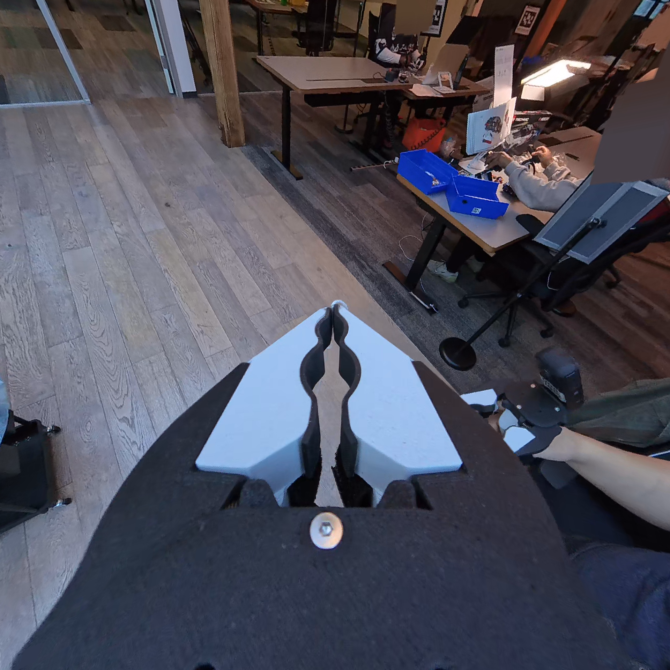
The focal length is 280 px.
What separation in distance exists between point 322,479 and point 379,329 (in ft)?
3.17

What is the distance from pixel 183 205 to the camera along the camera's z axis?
7.523 ft

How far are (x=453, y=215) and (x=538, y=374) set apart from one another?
1195 mm

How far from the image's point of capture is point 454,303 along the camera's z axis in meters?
2.12

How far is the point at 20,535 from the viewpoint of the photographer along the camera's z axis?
3.504 ft

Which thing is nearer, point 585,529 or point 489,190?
point 585,529

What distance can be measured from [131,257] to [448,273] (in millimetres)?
2269

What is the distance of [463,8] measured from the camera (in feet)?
15.30

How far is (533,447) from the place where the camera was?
13.58 inches

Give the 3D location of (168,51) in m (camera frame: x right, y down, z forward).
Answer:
(-1.830, -3.121, 3.094)

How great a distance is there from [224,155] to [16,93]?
2.32 metres

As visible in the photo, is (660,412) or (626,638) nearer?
(626,638)

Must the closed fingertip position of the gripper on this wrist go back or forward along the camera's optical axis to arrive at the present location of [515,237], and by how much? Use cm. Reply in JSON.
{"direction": "forward", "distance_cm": 131.9}

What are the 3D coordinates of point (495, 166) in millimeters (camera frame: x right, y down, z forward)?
(936, -981, 1640)

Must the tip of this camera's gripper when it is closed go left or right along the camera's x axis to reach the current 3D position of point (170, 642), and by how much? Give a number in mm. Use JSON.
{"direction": "left", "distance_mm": 22}

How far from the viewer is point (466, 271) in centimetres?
233.9

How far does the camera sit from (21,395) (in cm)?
133.8

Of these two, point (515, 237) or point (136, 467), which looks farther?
point (515, 237)

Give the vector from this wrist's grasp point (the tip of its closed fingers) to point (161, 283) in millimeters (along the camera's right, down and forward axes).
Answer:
(-1123, -320, 1671)

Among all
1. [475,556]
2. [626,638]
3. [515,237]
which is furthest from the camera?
[515,237]

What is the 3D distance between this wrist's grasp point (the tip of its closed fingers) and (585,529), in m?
1.22

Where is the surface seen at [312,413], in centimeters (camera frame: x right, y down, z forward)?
(-0.6, 2.2, 7.8)

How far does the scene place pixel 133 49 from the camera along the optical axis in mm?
4124

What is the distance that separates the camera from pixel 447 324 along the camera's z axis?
1983mm

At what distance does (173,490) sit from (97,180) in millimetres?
3248

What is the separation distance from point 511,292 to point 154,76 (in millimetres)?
5033

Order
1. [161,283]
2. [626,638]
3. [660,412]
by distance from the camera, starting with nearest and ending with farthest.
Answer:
[626,638]
[660,412]
[161,283]
